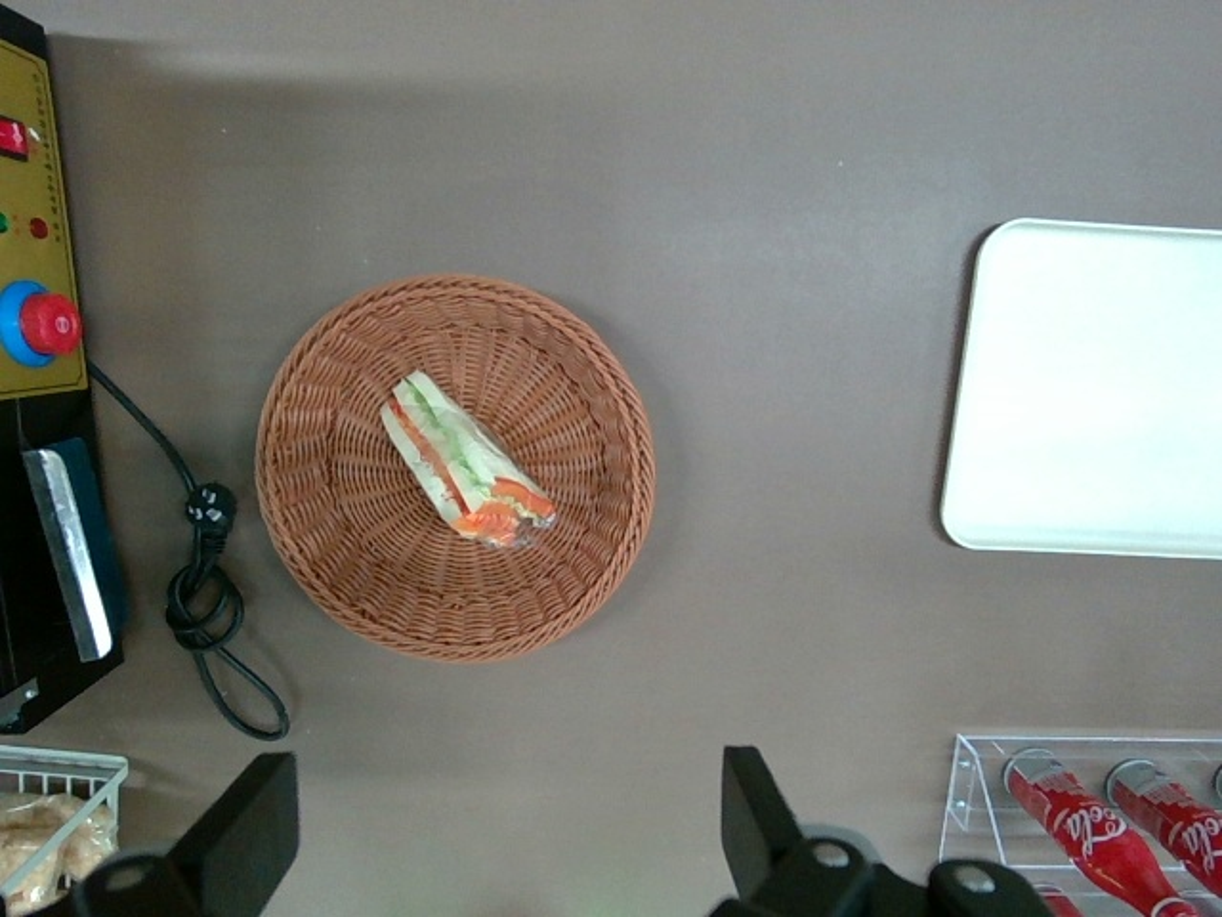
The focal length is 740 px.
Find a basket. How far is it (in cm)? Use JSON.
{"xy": [365, 574], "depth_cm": 58.4}
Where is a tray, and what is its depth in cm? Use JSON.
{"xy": [1089, 383], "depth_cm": 60.4}
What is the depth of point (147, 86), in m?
0.545
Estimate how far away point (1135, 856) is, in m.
0.548
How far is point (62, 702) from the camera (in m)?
0.523
